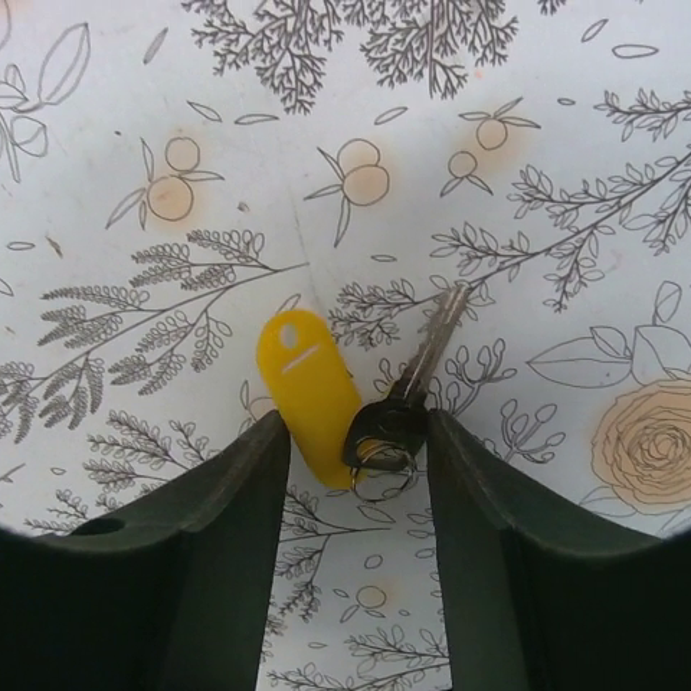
The Euclidean distance from the gripper fingertips to the yellow plastic tag is 2.1 centimeters.
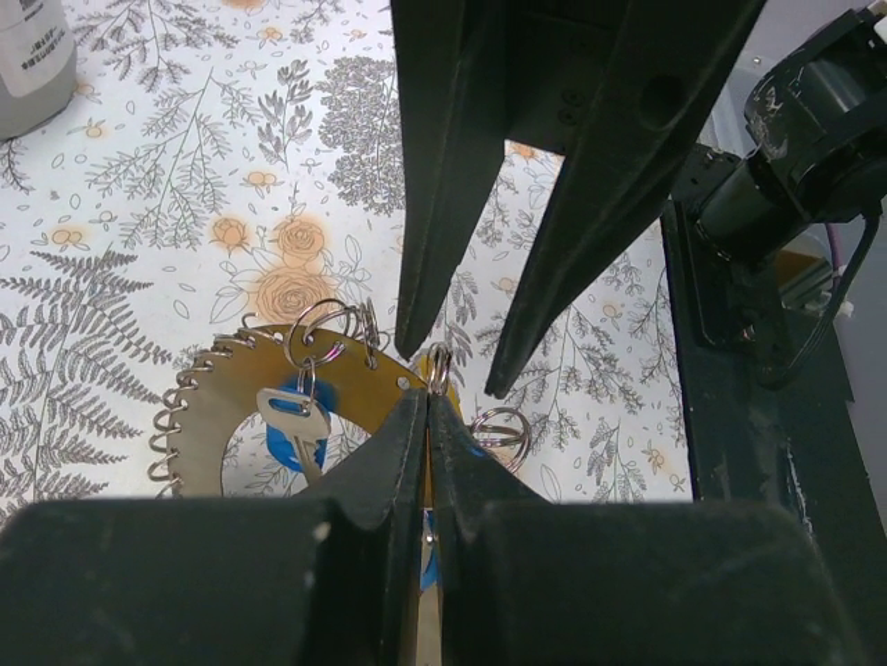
The Euclidean distance from the gripper fingertips to the silver key is 5.3 centimeters.
